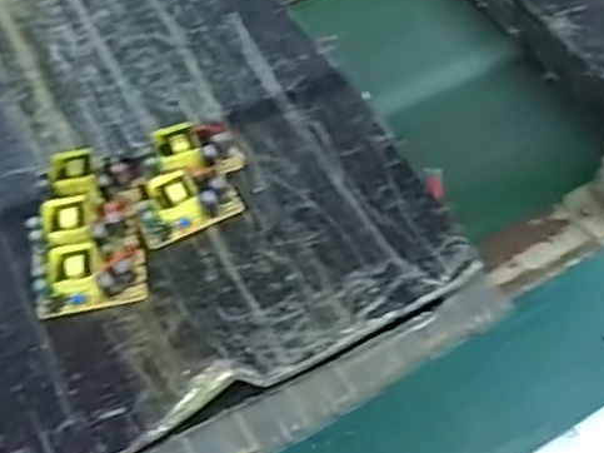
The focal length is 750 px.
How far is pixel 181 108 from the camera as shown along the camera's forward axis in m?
0.55

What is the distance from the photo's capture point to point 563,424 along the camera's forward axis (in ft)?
1.43

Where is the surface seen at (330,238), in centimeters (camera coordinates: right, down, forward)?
(1.8, 0.8, 47.5)

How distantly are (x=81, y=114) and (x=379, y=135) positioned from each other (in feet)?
0.71

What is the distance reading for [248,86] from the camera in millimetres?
558

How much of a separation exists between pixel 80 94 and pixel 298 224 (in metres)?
0.20

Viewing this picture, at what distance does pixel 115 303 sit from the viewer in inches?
17.91

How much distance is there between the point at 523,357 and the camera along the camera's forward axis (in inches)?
18.07

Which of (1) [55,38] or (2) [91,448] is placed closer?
(2) [91,448]

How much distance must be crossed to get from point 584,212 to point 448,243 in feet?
0.40

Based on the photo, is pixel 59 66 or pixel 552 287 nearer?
pixel 552 287

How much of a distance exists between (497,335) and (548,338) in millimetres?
34

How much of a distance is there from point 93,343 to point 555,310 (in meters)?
0.29

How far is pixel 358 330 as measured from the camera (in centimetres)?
43.7

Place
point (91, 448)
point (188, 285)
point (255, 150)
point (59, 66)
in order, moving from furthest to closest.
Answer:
point (59, 66)
point (255, 150)
point (188, 285)
point (91, 448)

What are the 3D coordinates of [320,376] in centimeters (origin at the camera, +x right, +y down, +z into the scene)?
(1.2, 9.2, 45.9)

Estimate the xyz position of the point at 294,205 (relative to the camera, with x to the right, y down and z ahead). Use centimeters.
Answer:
(-0.5, -1.4, 49.1)

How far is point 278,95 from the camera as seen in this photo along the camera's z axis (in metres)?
0.55

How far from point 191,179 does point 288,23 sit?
0.18 meters

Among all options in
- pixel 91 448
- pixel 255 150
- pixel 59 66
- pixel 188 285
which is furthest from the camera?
pixel 59 66

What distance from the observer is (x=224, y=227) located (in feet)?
1.59

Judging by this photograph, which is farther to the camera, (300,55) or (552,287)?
(300,55)

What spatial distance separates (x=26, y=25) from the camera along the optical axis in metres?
0.61
